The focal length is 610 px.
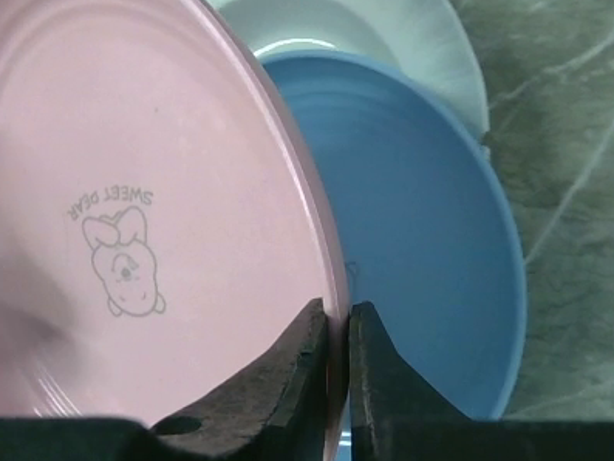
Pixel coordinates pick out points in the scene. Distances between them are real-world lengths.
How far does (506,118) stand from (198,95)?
18.1 centimetres

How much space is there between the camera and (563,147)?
0.916 feet

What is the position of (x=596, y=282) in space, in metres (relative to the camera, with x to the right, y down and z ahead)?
(0.133, 0.024, 0.268)

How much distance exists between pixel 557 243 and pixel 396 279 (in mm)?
84

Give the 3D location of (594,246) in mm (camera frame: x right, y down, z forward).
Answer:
(133, 7, 269)

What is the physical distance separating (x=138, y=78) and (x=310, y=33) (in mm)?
130

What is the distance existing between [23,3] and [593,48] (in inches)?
9.25

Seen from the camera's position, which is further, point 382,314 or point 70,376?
point 382,314

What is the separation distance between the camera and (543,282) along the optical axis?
280 mm

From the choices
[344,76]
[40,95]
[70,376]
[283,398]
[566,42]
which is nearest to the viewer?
[283,398]

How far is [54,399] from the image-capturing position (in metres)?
0.237

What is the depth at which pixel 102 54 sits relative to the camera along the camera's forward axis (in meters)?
0.182

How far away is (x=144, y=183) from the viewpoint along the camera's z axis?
189 millimetres

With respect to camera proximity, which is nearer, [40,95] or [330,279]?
[330,279]

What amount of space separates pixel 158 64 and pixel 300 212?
0.196 ft

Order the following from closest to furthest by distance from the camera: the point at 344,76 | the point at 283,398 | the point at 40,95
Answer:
1. the point at 283,398
2. the point at 40,95
3. the point at 344,76

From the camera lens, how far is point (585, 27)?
27.7 cm

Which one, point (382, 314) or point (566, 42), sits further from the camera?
point (566, 42)

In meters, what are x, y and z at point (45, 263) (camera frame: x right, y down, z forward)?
(-0.093, 0.012, 0.225)

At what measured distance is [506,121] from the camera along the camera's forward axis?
0.963ft

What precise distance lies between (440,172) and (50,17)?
143 mm

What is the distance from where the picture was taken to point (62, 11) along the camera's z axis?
0.592 ft

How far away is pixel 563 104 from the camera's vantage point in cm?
28.0
